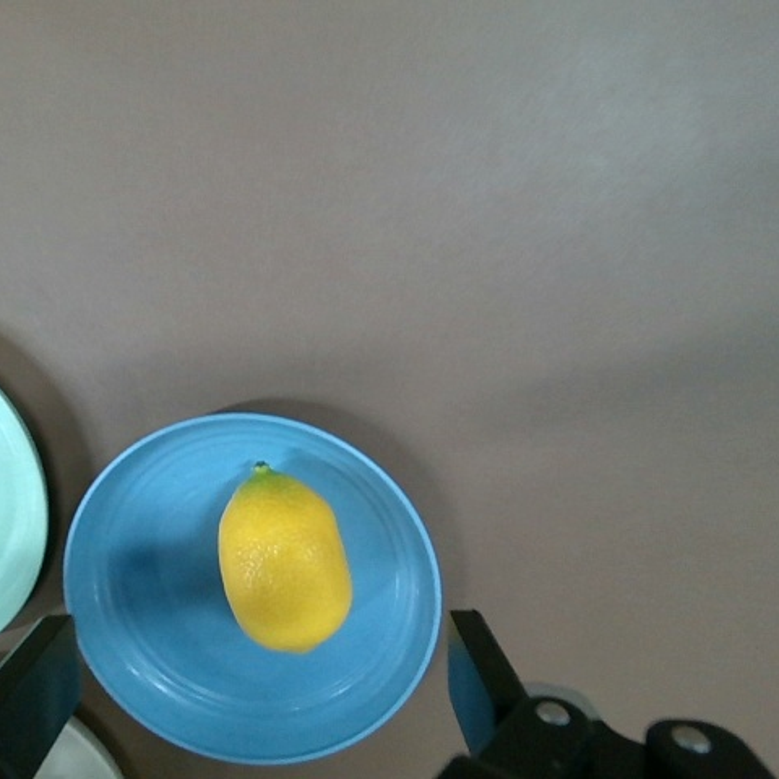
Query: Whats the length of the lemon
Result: Around 8.7 cm
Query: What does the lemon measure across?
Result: Around 5.5 cm
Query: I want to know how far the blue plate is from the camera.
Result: Around 33.4 cm
